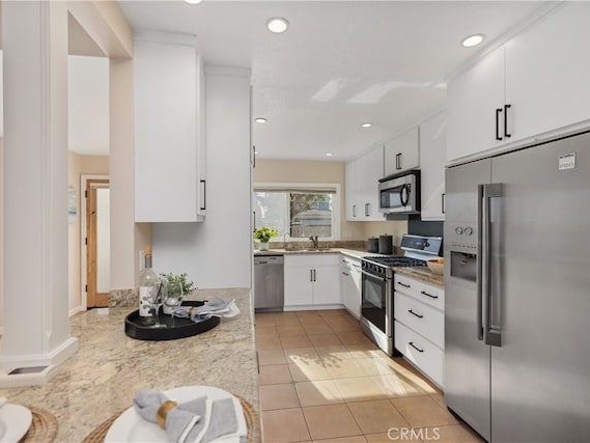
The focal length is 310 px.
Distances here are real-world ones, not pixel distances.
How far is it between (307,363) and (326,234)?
273 cm

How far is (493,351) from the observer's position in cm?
176

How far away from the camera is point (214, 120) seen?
6.85 feet

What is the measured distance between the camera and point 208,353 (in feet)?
3.65

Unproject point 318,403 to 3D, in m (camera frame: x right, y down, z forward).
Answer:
(0.17, 1.30, 2.26)

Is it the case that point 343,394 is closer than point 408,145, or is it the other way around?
point 343,394

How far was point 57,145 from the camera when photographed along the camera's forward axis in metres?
1.03

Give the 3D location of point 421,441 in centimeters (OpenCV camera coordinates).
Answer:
(75, 131, 189)

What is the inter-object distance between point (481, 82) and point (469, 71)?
0.55 ft

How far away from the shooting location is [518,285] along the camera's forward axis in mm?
1601

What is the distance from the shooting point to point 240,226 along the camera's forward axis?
214cm

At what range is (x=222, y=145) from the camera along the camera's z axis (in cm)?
211

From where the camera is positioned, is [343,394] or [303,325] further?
[303,325]

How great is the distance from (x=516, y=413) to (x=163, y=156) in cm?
229

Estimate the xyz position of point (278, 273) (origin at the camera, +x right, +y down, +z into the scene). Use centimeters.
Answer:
(-25, 75, 454)

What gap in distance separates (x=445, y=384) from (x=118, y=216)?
2375mm

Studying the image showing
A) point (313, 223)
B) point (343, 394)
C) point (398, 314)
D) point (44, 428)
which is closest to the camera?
point (44, 428)

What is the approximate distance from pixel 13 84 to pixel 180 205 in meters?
0.87

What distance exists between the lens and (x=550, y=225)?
4.73ft

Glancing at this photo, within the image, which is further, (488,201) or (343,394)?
(343,394)

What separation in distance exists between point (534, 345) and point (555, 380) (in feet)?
0.49

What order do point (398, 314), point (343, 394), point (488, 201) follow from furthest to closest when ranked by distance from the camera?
point (398, 314) > point (343, 394) > point (488, 201)

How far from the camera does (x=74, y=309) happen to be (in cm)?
460
